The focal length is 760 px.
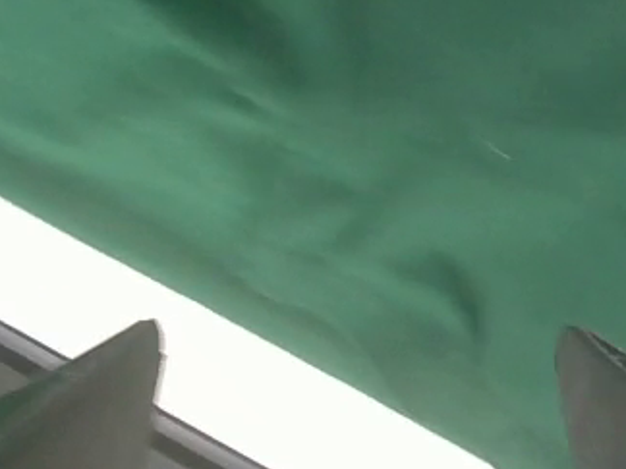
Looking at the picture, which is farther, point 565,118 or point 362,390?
point 362,390

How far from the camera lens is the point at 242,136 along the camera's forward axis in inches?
9.65

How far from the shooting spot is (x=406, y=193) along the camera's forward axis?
0.235 m

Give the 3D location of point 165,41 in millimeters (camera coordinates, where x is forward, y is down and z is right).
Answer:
(233, -60, -45)

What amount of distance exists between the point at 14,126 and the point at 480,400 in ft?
0.658

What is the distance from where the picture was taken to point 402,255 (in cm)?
25.1

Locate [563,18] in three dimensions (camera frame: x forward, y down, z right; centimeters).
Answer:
(18.1, -5.3, 6.1)

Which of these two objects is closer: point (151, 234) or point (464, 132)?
point (464, 132)

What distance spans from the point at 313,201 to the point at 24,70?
11.1cm

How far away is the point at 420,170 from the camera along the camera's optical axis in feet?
0.743

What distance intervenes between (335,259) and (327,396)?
91mm

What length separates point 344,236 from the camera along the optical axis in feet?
0.834

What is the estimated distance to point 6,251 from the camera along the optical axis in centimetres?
34.1

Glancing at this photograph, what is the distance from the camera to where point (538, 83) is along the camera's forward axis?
19.2cm

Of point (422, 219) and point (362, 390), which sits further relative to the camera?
point (362, 390)

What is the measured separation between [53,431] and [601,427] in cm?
8.6

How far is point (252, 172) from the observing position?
254 millimetres

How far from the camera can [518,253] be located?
0.235 meters

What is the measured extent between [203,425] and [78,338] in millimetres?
75

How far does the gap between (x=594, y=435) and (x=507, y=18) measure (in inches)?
4.16

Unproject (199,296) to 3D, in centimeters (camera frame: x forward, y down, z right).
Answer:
(30.3, 2.5, -4.5)
